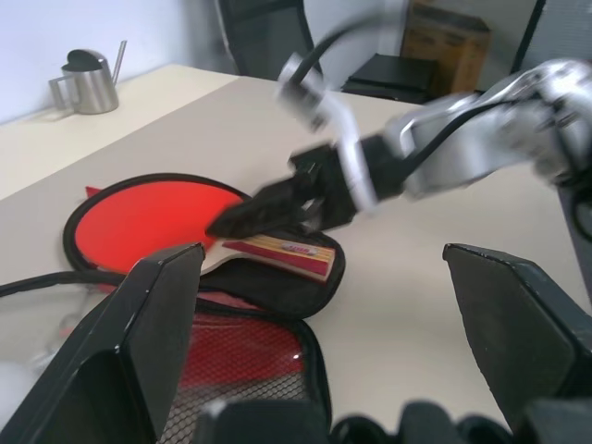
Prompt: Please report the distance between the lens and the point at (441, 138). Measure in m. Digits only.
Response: 0.213

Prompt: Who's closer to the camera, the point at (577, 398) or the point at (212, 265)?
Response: point at (577, 398)

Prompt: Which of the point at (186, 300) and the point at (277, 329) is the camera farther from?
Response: point at (277, 329)

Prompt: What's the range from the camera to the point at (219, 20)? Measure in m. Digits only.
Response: 0.831

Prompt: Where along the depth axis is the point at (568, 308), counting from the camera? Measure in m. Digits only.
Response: 0.065

